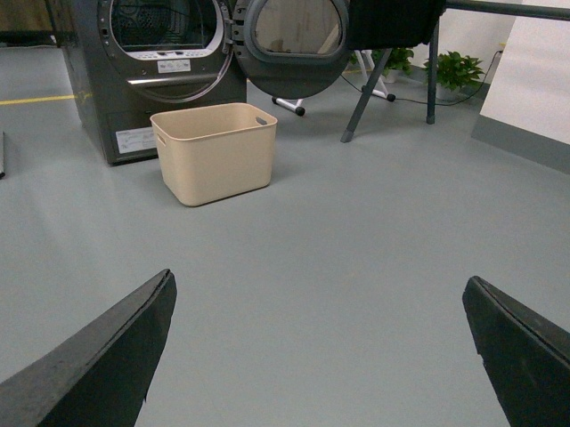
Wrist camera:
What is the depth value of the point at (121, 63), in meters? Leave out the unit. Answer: 1.194
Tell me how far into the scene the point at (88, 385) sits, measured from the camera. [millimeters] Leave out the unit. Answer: 64
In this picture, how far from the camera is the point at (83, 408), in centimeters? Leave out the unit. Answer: 6.3
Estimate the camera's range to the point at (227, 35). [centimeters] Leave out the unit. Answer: 134.5
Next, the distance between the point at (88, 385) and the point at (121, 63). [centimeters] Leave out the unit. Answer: 136.2
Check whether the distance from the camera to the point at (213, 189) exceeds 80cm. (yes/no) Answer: Yes.
